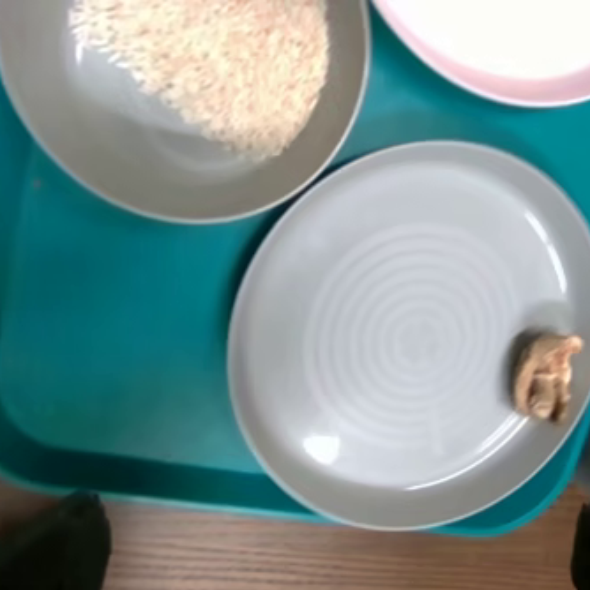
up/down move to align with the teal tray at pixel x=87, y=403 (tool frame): Down by 7.3 centimeters.
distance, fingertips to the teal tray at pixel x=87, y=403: 19.5 centimeters.
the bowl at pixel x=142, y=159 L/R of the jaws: Left.
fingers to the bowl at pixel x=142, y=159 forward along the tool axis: 15.7 centimeters.
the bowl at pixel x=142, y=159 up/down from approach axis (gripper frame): Up by 3.0 centimeters.
